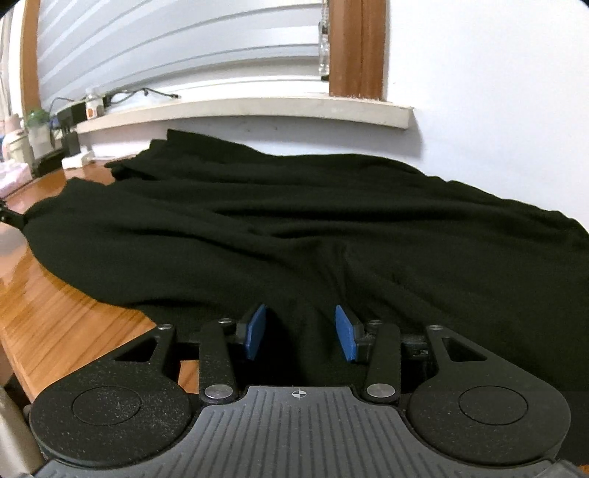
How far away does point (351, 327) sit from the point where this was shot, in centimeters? 10.4 cm.
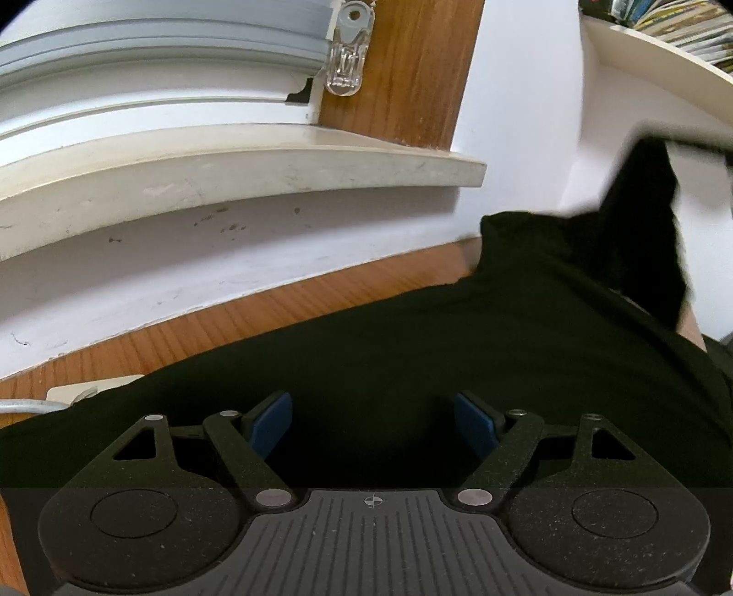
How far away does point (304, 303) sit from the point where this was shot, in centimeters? 24.5 cm.
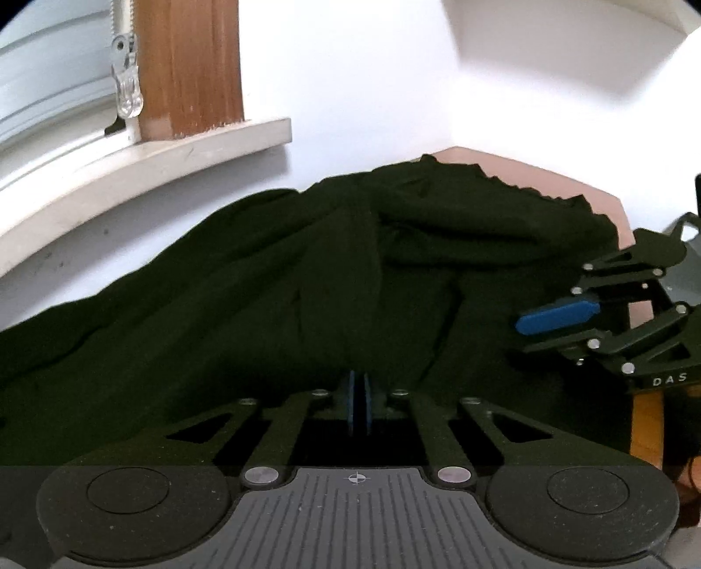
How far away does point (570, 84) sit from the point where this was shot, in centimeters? 46.7 cm.
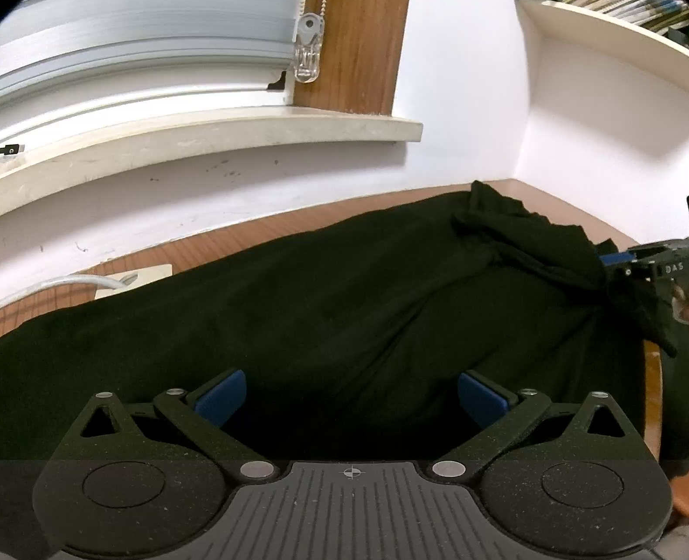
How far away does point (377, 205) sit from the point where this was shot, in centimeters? 40.9 cm.
